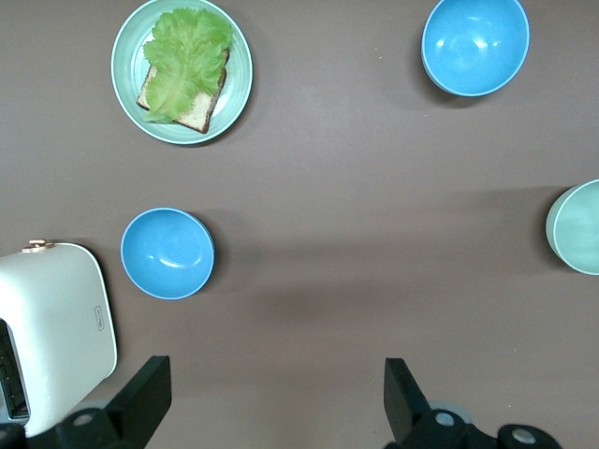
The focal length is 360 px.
Which direction and how far sideways to align the fingertips with the toaster?
A) right: 0.302 meters
B) left: 0.302 meters
=> B)
Estimate how much forward motion is left before the fingertips come level with the toaster.
A) 0.170 meters
B) 0.478 meters
C) 0.285 meters
=> C)
